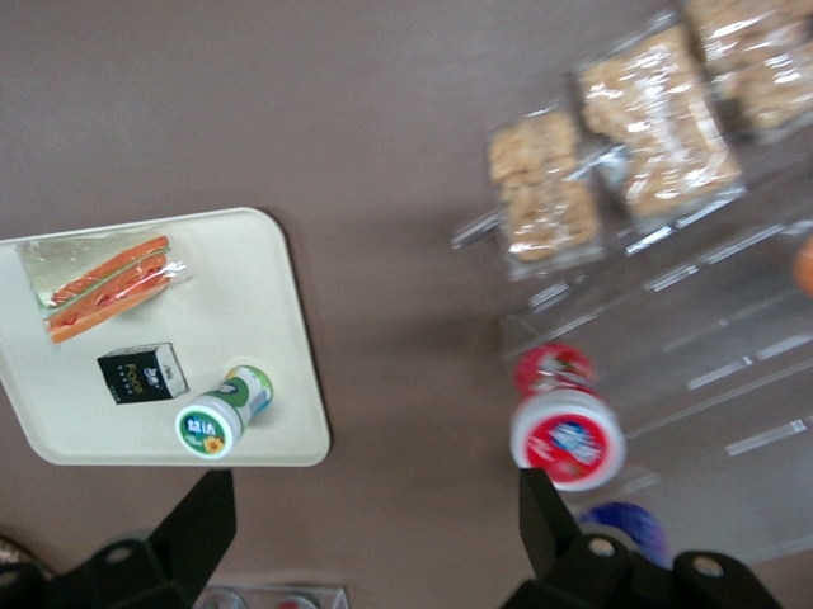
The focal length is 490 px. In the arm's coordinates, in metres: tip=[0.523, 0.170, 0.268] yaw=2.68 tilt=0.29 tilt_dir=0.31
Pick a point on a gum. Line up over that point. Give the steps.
Gum: at (222, 411)
Where the gripper would land: (471, 262)
Offset right in the image: about -0.195 m
Offset up in the image: about -0.113 m
Image right, in the arm's axes = (cos(yaw), sin(yaw)) = (cos(2.68), sin(2.68)) = (-0.895, 0.445)
Image up, in the arm's axes = (-sin(yaw), cos(yaw)) = (-0.445, -0.895)
Move = offset right * image right + offset up * image up = -0.195 * (-0.895, 0.445) + (-0.113) * (-0.445, -0.895) = (0.225, 0.014) m
New position = tip + move = (0.523, 0.170) + (0.225, 0.014) = (0.748, 0.184) m
Length of the move = sqrt(0.225^2 + 0.014^2) = 0.225 m
Lined up before the move (within 0.02 m)? 0.225 >= 0.02, so no
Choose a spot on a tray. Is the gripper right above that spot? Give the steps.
Tray: at (273, 330)
Where the gripper would land: (471, 262)
Offset right in the image: about -0.186 m
Offset up in the image: about -0.071 m
Image right, in the arm's axes = (cos(yaw), sin(yaw)) = (cos(2.68), sin(2.68)) = (-0.895, 0.445)
Image up, in the arm's axes = (-sin(yaw), cos(yaw)) = (-0.445, -0.895)
Move = offset right * image right + offset up * image up = -0.186 * (-0.895, 0.445) + (-0.071) * (-0.445, -0.895) = (0.198, -0.019) m
New position = tip + move = (0.523, 0.170) + (0.198, -0.019) = (0.721, 0.151) m
Length of the move = sqrt(0.198^2 + (-0.019)^2) = 0.199 m
Lined up (within 0.02 m)? 0.199 >= 0.02, so no
